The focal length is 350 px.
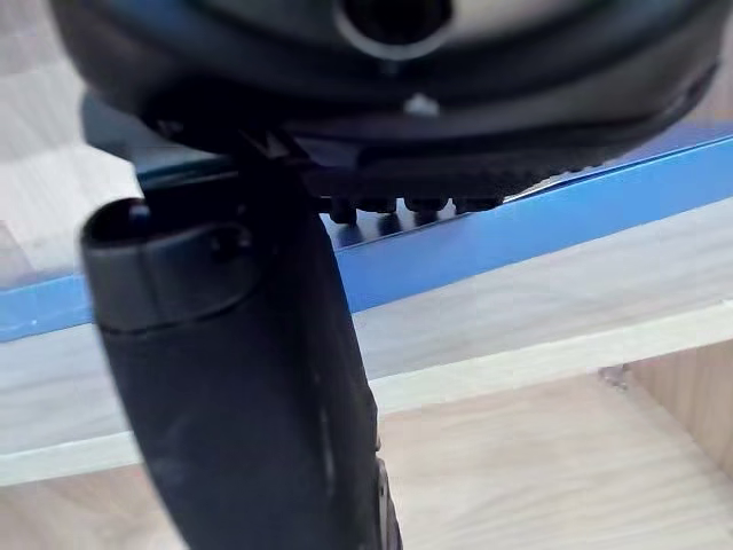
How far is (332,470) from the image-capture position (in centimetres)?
6.2

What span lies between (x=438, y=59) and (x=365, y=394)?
0.231ft

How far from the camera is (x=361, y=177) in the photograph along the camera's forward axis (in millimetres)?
61

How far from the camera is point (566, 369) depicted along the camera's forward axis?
0.383ft

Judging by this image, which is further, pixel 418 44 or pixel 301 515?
pixel 301 515

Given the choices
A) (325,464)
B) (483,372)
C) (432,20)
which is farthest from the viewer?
(483,372)

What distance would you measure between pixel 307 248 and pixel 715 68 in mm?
72

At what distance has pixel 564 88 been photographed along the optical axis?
0.043 meters

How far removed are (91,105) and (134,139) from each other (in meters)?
0.011

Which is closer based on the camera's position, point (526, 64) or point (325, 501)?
point (526, 64)

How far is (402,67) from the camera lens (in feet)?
0.134

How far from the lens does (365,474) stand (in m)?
0.075

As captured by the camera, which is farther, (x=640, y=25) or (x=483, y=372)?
(x=483, y=372)

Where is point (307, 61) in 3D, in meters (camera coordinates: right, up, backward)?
(-0.008, 0.028, -0.043)

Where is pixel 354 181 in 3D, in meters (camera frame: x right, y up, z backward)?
(-0.004, 0.019, -0.064)

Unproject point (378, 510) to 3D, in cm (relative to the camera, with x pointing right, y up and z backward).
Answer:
(0.1, -5.5, -8.3)

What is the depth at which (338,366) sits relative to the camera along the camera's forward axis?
6.8 cm

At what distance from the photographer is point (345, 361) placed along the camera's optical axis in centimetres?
7.2

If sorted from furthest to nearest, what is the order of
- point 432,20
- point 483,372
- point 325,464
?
point 483,372 → point 325,464 → point 432,20

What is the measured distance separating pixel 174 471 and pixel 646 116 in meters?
0.090

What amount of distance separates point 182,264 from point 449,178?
0.044 m

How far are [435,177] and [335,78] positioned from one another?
24 mm

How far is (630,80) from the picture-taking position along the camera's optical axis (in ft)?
0.143
